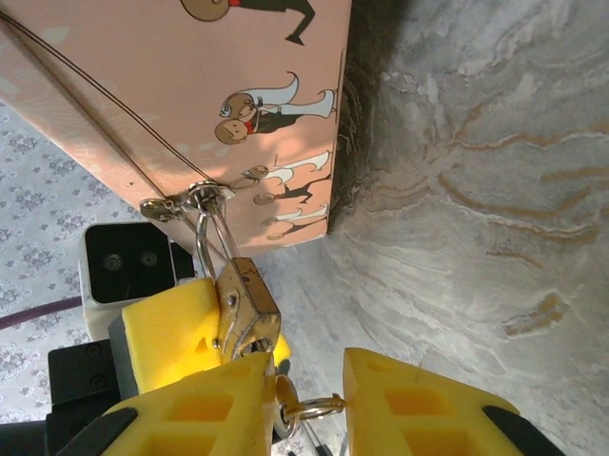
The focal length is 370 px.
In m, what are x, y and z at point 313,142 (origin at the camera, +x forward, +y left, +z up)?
(0.139, -0.003, 0.032)

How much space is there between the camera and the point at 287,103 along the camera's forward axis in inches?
4.53

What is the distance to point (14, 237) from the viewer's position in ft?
2.28

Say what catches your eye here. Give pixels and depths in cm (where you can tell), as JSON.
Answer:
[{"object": "thin gold ring", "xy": [288, 411]}, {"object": "small metal hasp", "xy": [190, 199], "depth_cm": 14.8}, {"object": "pink rectangular tin box", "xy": [190, 85], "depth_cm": 10.0}, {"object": "thin silvery U-shaped shackle", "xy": [203, 238], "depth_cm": 14.9}]

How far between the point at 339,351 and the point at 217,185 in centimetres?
20.3

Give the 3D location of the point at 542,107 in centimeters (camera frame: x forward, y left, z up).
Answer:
(7.8, -5.1, 2.6)

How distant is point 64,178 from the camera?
728 millimetres

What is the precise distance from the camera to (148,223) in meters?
0.20

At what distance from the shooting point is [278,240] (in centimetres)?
22.8

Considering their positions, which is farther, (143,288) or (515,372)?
(143,288)

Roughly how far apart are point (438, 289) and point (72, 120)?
0.13 meters

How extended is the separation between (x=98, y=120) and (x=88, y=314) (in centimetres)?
12.1

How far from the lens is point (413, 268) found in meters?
0.15

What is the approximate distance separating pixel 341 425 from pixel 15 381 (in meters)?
0.63

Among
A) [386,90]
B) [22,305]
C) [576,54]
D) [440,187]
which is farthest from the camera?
[22,305]

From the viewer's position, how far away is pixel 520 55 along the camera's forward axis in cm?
8.1

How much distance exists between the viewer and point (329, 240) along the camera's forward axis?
0.862ft

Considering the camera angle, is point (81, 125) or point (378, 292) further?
point (378, 292)
